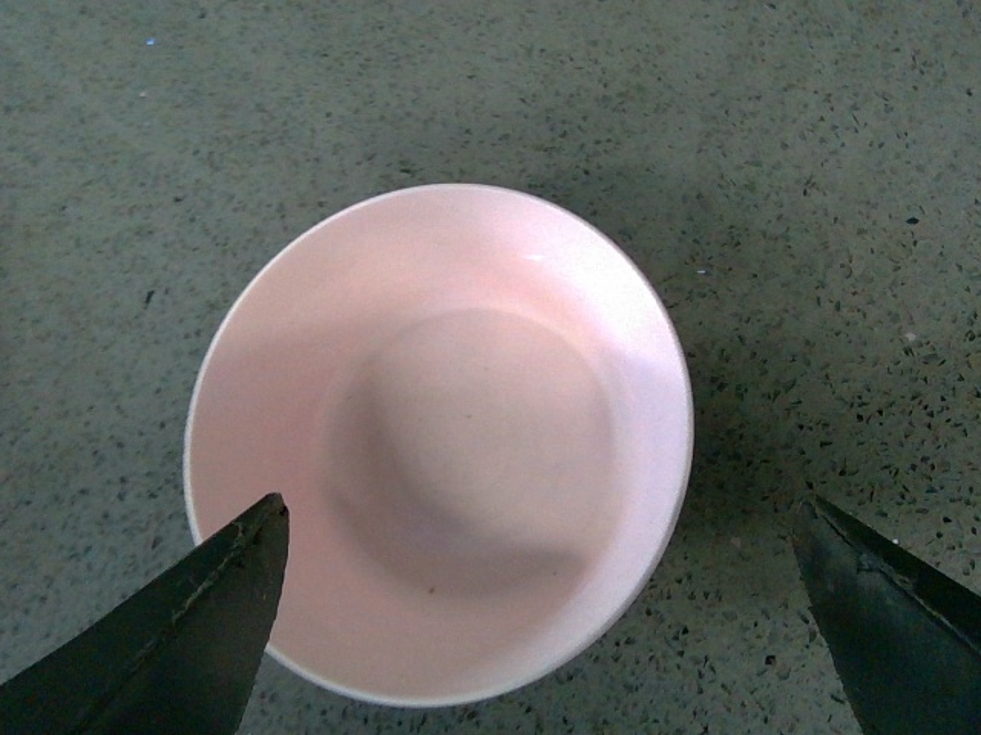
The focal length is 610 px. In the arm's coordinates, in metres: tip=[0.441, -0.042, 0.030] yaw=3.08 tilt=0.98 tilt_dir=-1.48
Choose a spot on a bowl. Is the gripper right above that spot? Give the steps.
Bowl: at (446, 444)
Going straight down, the gripper lands at: (570, 565)
Offset right in the picture ≈ -0.034 m
Offset up in the picture ≈ 0.033 m
Picture right, in the arm's axes = (cos(yaw), sin(yaw)) = (cos(3.08), sin(3.08)) = (-0.998, 0.062)
Picture up, in the arm's axes = (-sin(yaw), cos(yaw)) = (-0.062, -0.998)
Move = offset right * picture right + offset up * picture up = -0.034 * (-0.998, 0.062) + 0.033 * (-0.062, -0.998) = (0.032, -0.035) m
New position = tip + move = (0.441, -0.042) + (0.032, -0.035) = (0.473, -0.077) m
Distance to move = sqrt(0.032^2 + (-0.035)^2) = 0.047 m
Lined up (within 0.02 m)? 0.047 >= 0.02, so no
